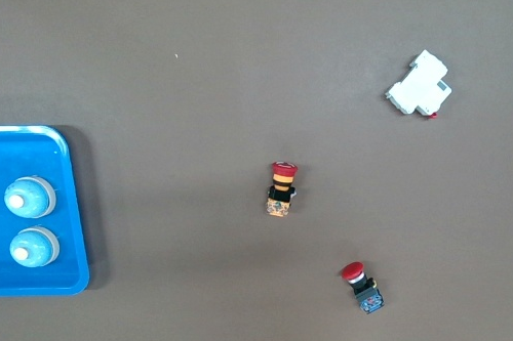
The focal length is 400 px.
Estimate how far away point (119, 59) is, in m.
0.567
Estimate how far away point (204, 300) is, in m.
0.657
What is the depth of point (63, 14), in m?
0.554
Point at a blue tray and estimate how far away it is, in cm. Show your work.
Position in the image: (34, 150)
Endpoints: (37, 126), (37, 294)
Size in the image = 294 − 126 = 168 px
True size ≈ 26.4 cm
Depth = focal length × true size / size in the image = 400 × 26.4 / 168 = 62.9 cm
